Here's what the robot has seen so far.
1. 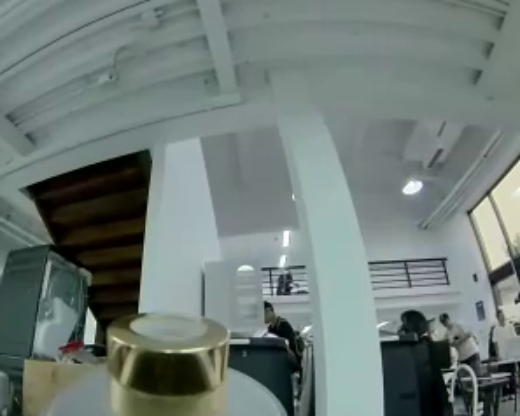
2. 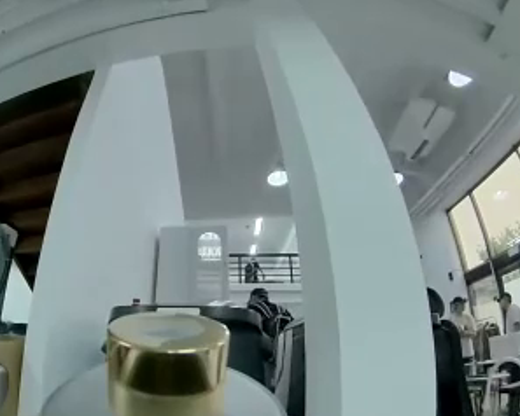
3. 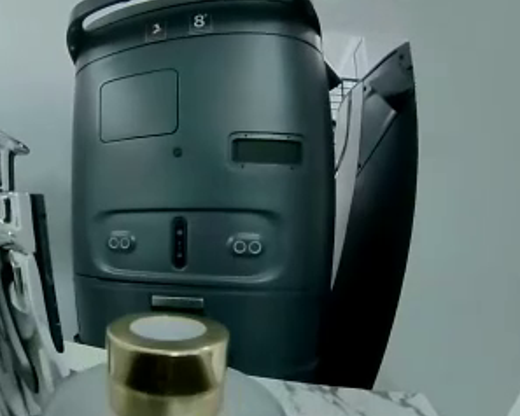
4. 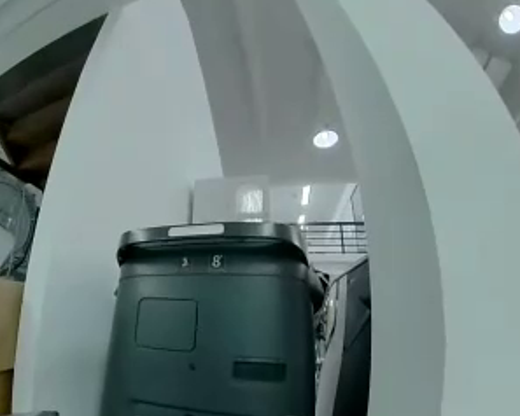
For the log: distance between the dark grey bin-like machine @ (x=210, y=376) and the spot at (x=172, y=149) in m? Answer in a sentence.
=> The distance of the dark grey bin-like machine @ (x=210, y=376) from the spot at (x=172, y=149) is about 1.44 m.
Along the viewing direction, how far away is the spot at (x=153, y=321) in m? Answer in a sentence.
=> Relative to the camera, the spot at (x=153, y=321) sits at a depth of 0.54 m.
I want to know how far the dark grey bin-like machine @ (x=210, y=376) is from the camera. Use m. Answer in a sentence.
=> The depth of the dark grey bin-like machine @ (x=210, y=376) is 0.48 m.
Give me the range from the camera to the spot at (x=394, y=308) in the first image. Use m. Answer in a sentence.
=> The scene depth at the spot at (x=394, y=308) in the first image is 5.29 m.
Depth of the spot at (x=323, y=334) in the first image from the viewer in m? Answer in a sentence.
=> The camera sees the spot at (x=323, y=334) in the first image at a depth of 0.94 m.
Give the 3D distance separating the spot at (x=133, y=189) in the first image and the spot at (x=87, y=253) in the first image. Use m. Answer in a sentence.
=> distance from the spot at (x=133, y=189) in the first image to the spot at (x=87, y=253) in the first image is roughly 0.92 m
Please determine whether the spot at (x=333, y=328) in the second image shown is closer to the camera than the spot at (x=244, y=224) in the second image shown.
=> Yes.
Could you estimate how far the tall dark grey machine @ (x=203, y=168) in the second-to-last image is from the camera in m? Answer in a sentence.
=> The camera sees the tall dark grey machine @ (x=203, y=168) in the second-to-last image at a depth of 0.45 m.
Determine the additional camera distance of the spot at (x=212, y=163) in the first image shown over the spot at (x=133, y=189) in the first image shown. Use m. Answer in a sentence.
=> Subtracting the depth of the spot at (x=133, y=189) in the first image shown from that of the spot at (x=212, y=163) in the first image shown gives 3.48 m.
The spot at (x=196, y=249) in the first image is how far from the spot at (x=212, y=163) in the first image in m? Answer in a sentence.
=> The 3D distance between the spot at (x=212, y=163) in the first image and the spot at (x=196, y=249) in the first image comes to 3.57 m.
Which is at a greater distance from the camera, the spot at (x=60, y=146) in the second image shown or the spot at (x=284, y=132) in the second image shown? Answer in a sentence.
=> Depth comparison of the spot at (x=60, y=146) in the second image shown and the spot at (x=284, y=132) in the second image shown: the farther is the spot at (x=60, y=146) in the second image shown.
